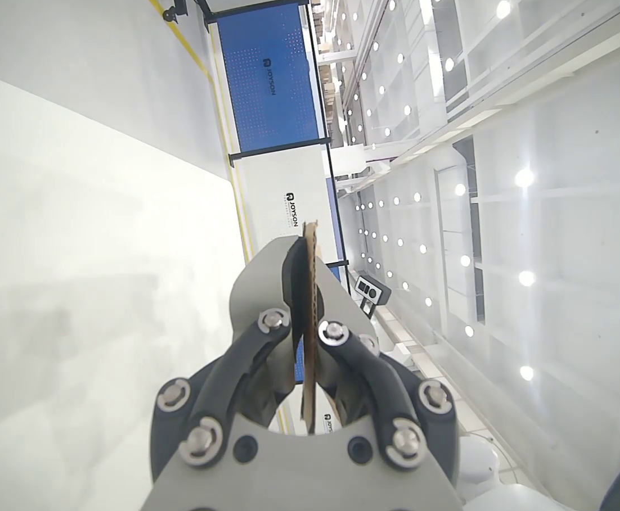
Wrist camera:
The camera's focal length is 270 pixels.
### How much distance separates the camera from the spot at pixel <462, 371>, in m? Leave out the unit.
5.2

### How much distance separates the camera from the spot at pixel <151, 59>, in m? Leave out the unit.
1.6

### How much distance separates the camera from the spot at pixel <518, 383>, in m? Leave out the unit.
4.1

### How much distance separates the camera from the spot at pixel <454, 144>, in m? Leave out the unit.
4.9

